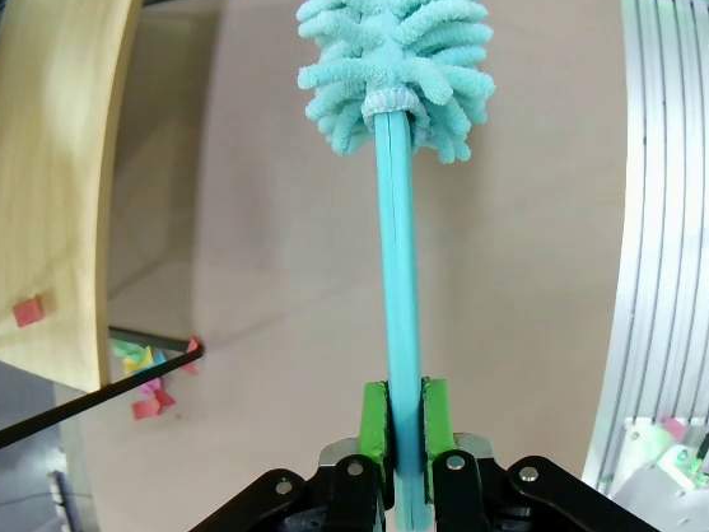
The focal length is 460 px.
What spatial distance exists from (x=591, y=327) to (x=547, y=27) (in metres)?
0.284

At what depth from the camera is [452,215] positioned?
1.314 feet

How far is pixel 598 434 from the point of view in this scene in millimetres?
509

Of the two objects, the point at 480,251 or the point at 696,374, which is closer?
the point at 480,251

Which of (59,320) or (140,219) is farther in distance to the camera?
(140,219)

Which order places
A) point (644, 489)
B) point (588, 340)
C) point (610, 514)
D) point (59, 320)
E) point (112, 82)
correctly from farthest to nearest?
point (644, 489) → point (588, 340) → point (59, 320) → point (112, 82) → point (610, 514)

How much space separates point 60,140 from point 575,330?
0.463 metres

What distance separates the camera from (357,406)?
0.430 meters

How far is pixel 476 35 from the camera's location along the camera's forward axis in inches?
4.93

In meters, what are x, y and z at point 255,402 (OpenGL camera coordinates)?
(-0.103, -0.139, -0.452)

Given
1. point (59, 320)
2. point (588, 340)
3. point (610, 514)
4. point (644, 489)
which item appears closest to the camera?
point (610, 514)

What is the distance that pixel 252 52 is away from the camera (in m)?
0.433

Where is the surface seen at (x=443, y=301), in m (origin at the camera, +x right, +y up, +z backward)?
(0.079, -0.031, -0.406)

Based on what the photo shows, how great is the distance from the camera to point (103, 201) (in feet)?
0.979

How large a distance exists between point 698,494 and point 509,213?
16.27 inches

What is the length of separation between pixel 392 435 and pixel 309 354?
31.2 centimetres

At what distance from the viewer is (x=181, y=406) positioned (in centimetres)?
47.3

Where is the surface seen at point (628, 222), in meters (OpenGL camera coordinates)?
(0.335, 0.056, -0.498)

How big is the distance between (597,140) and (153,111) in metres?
0.457

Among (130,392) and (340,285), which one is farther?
(130,392)

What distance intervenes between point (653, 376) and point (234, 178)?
550 millimetres

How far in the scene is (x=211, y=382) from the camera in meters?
0.462

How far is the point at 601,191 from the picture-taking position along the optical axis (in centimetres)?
36.9
